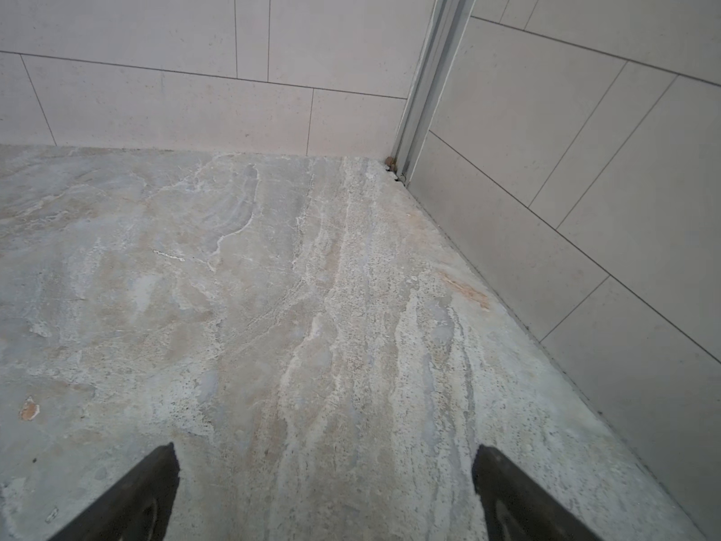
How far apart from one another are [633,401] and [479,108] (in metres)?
0.314

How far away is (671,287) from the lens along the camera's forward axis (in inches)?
9.81

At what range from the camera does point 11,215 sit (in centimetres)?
22.0

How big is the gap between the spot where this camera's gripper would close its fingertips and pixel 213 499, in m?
0.081

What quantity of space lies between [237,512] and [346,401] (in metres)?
0.078

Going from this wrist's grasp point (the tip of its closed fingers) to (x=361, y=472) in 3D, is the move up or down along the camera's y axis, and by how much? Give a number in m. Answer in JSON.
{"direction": "down", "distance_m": 0.043}

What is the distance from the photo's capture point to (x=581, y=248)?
0.300 meters

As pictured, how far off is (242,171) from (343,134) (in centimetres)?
17.4

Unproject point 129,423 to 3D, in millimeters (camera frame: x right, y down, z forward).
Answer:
(-121, 74, 140)

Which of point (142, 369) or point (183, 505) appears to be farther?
point (142, 369)

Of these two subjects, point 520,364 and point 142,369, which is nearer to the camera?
point 142,369

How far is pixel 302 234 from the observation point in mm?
297

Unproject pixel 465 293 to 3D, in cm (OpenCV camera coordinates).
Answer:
(9.3, 2.2, 29.1)

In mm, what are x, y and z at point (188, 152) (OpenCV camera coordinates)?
(-218, -138, 366)

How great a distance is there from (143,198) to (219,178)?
83 millimetres

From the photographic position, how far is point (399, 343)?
22.7cm

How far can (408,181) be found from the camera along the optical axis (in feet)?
1.692

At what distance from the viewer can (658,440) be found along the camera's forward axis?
0.255 meters

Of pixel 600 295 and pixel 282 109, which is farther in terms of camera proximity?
pixel 282 109

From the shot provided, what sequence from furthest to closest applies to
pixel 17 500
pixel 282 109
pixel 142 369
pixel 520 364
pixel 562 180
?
pixel 282 109, pixel 562 180, pixel 520 364, pixel 142 369, pixel 17 500

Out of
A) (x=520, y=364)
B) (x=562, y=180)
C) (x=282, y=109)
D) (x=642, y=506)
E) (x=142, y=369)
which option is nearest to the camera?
(x=142, y=369)

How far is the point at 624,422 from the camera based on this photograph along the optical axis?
10.81 inches

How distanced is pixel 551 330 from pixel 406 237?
0.166 meters

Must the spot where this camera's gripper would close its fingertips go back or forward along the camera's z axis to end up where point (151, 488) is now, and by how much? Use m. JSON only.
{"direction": "back", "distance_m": 0.021}

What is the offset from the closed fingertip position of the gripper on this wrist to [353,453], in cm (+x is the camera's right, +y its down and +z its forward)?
(0.9, 3.7, 7.2)

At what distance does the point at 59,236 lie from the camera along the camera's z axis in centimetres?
21.7

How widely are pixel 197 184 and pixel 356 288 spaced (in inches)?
8.29
